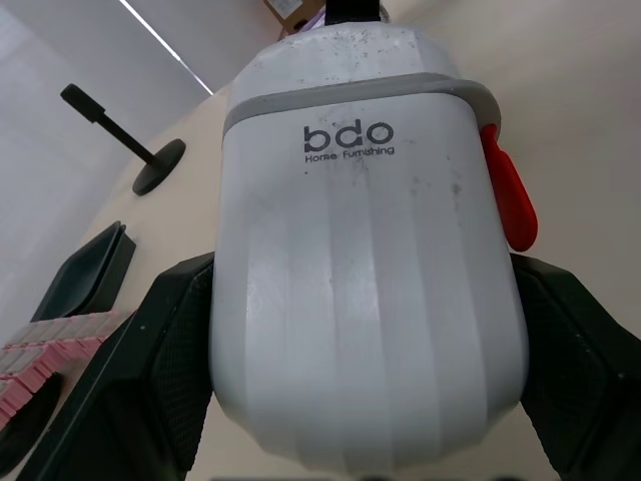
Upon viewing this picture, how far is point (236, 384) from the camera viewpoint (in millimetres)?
69

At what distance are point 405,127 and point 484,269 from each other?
33 millimetres

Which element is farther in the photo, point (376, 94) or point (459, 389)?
point (376, 94)

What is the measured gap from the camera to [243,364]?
0.069 metres

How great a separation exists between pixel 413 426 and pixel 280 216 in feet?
0.143

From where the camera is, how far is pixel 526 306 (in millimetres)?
76

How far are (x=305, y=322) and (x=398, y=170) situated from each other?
0.034 m

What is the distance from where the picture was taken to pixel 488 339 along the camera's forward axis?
0.213ft

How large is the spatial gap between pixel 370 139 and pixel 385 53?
0.091ft

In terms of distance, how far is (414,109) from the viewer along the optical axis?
0.085 m

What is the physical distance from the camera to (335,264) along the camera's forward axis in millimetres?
70

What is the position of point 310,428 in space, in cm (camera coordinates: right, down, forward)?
(-0.2, 3.2, 6.6)

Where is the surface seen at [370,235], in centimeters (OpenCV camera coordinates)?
(0.9, -0.1, 7.1)

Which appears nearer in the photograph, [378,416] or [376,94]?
[378,416]

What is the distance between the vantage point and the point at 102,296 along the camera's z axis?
0.394m

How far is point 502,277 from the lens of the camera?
2.79 inches
